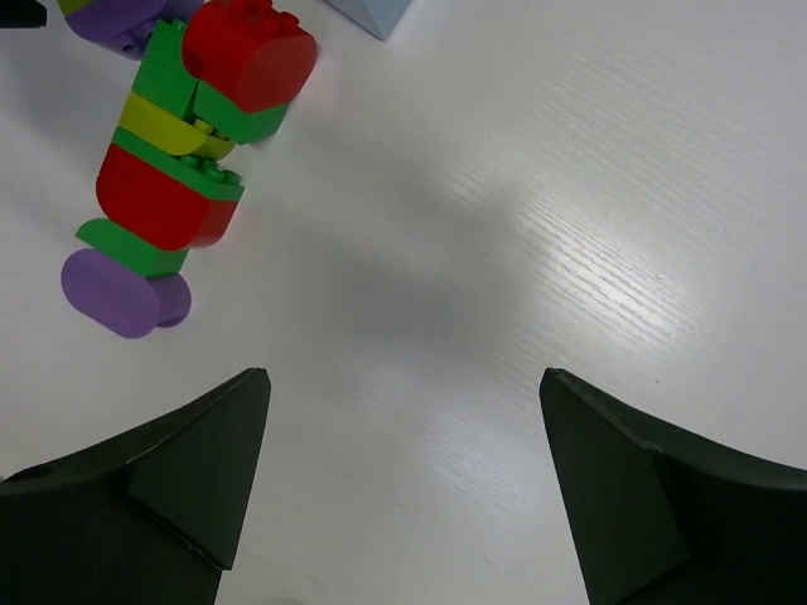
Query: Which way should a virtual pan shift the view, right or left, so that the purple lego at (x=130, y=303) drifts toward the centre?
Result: left
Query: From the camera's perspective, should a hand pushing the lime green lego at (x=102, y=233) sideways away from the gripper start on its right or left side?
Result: right
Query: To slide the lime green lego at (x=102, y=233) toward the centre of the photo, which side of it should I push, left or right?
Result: left
